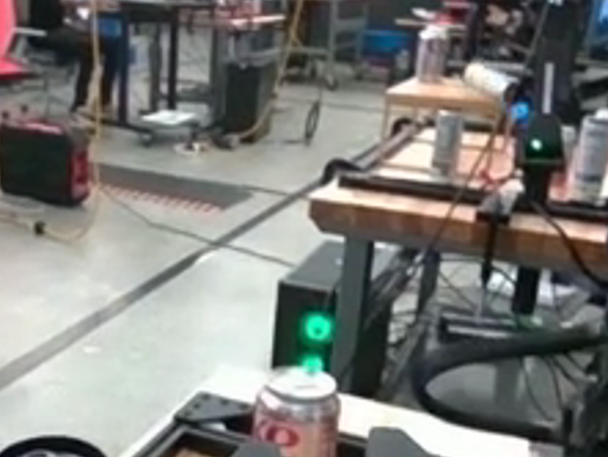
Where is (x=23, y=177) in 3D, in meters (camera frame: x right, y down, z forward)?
(-1.574, -0.287, 4.910)

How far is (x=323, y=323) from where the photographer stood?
2.156 metres

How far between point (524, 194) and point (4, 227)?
315.2cm

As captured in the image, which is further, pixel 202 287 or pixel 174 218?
pixel 174 218

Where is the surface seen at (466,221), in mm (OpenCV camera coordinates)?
(307, -9, 1777)

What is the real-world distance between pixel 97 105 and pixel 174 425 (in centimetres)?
522.1

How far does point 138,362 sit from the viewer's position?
2.992 metres

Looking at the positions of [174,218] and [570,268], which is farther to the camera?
[174,218]

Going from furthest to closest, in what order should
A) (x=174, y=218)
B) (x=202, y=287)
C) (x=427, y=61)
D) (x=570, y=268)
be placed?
1. (x=174, y=218)
2. (x=202, y=287)
3. (x=427, y=61)
4. (x=570, y=268)

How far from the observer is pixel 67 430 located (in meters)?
2.510

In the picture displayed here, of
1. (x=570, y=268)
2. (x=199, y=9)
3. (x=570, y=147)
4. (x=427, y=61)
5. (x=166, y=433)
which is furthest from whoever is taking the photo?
(x=199, y=9)

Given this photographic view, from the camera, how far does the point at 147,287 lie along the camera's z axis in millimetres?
3704

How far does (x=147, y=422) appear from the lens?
2605 millimetres

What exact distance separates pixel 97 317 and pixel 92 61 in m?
2.864

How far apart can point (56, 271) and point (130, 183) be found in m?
1.479

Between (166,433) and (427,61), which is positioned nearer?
(166,433)

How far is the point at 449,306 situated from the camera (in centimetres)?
303.7

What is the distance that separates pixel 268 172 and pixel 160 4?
3.996 feet

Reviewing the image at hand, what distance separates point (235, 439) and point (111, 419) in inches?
75.07

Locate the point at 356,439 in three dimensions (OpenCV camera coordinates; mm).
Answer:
(47, 193, 813)

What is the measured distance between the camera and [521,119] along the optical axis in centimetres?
205.4

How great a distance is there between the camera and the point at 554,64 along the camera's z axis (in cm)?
194.5

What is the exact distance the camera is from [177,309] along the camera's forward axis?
11.471 ft
